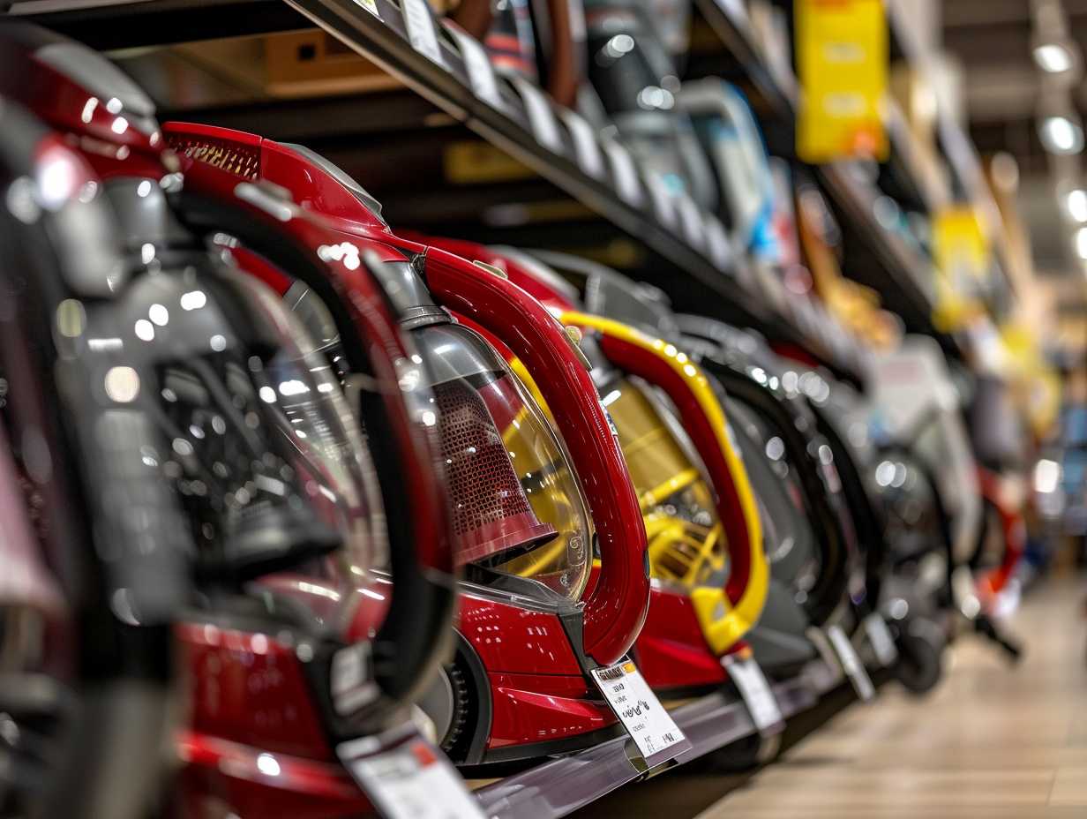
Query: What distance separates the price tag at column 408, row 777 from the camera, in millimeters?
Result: The camera is 1028 millimeters from the price tag at column 408, row 777.
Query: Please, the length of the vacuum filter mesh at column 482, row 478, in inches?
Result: Around 3.9 inches, longest side.
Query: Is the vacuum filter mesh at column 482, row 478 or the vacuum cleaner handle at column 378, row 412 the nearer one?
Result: The vacuum cleaner handle, it seems.
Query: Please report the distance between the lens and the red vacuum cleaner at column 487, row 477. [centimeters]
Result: Around 128.2 centimeters.
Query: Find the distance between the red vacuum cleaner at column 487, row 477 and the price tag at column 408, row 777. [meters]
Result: Close to 0.285 meters.
